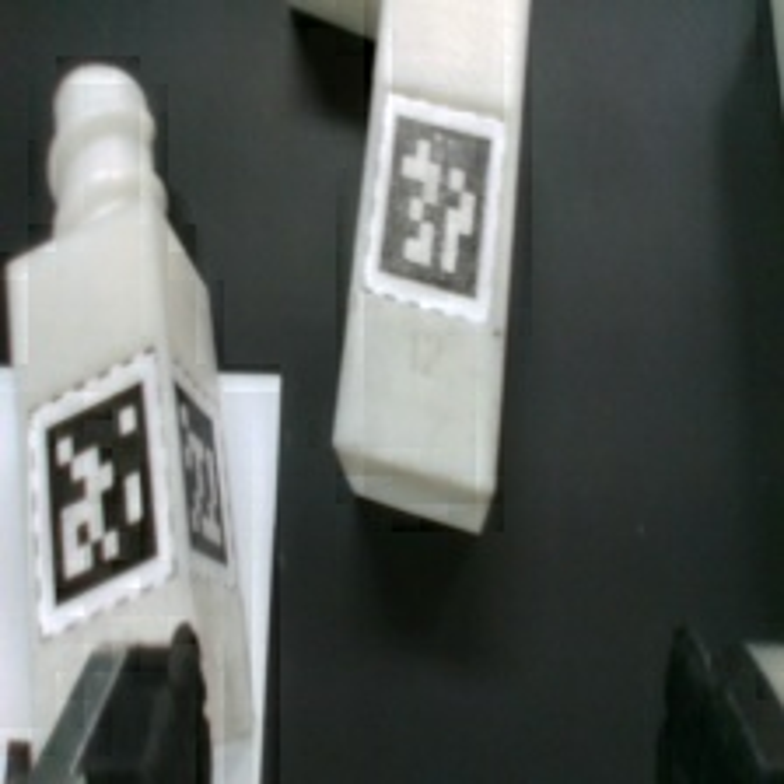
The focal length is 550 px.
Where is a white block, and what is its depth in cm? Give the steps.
Location: (418, 421)
Endpoints: (354, 255), (508, 266)
Apparent size = sqrt((508 - 354)**2 + (266 - 255)**2) = 154 px
Actual size ~ 3.0 cm
Depth = focal length * actual size / apparent size = 550 * 3.0 / 154 = 10.7 cm
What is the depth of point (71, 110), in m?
0.122
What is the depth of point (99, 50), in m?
0.155
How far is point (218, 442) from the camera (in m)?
0.130
